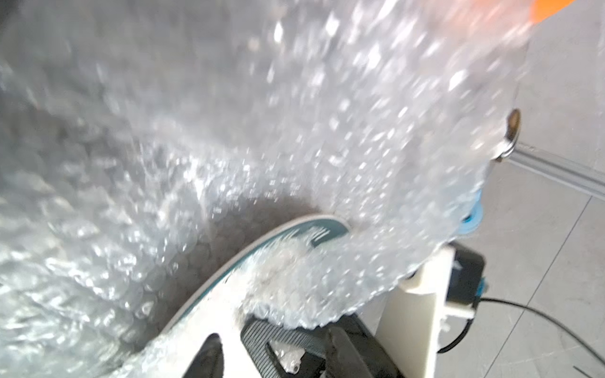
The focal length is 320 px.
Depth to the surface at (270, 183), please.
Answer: about 0.150 meters
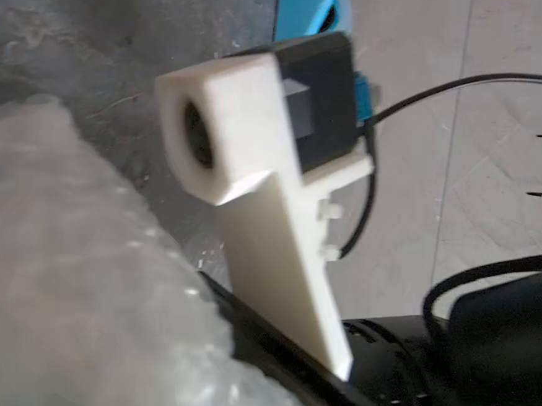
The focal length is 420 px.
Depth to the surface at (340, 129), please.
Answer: about 0.107 meters
